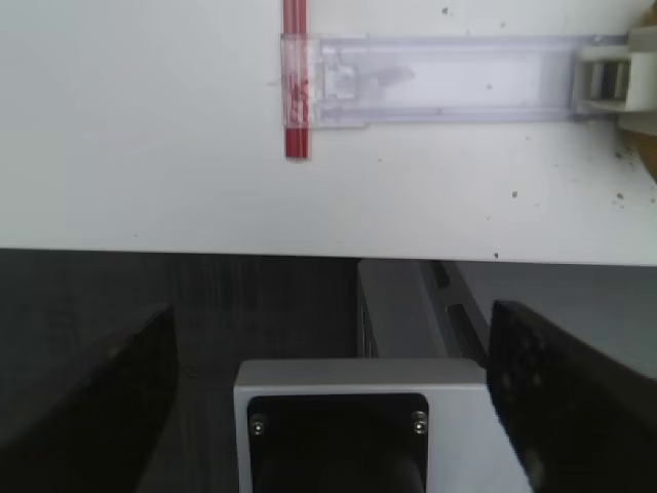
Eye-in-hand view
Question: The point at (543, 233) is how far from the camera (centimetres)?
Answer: The camera is 23.3 centimetres from the point at (543, 233).

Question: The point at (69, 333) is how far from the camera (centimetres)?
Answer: The camera is 104.3 centimetres from the point at (69, 333).

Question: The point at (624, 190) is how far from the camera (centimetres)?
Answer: The camera is 22.6 centimetres from the point at (624, 190).

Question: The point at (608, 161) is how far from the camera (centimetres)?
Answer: The camera is 22.2 centimetres from the point at (608, 161).

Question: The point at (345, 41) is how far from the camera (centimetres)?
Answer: The camera is 21.4 centimetres from the point at (345, 41).

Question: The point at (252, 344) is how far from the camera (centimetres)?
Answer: The camera is 103.9 centimetres from the point at (252, 344).

